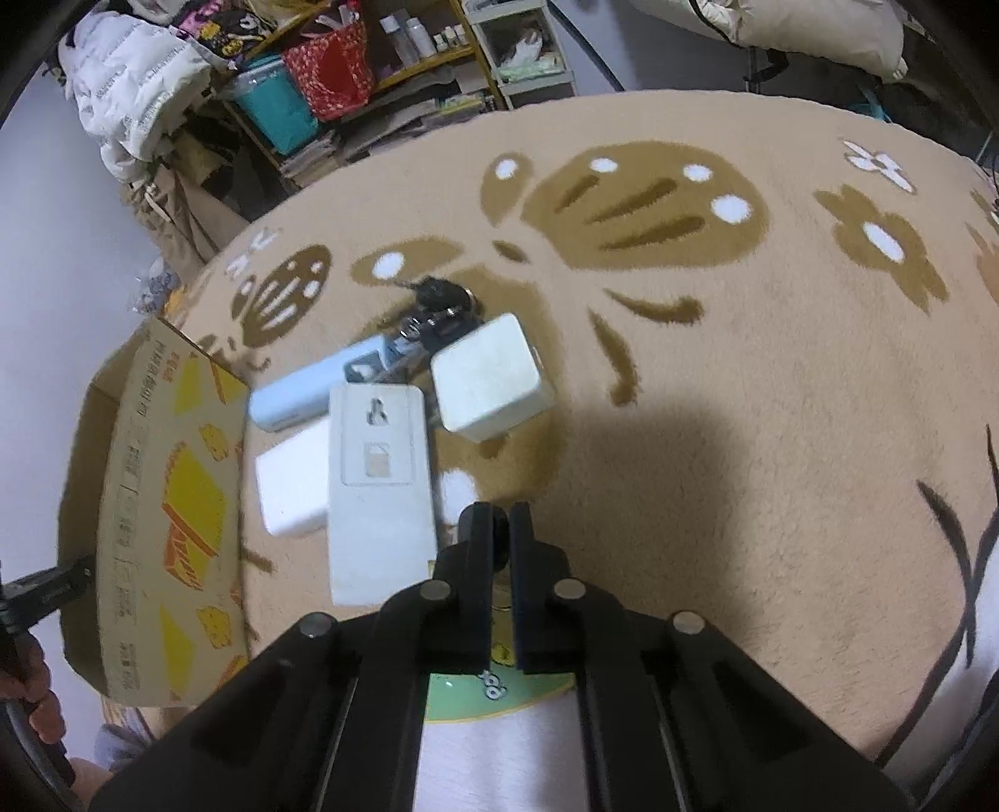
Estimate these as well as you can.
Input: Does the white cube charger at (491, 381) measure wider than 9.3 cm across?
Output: No
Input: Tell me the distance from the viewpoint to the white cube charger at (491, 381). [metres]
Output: Approx. 0.175 m
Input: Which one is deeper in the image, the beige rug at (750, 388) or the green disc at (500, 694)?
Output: The beige rug
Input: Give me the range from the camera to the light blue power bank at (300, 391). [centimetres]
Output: Approx. 21.5 cm
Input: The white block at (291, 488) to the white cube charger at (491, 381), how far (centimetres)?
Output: Approx. 12.3 cm
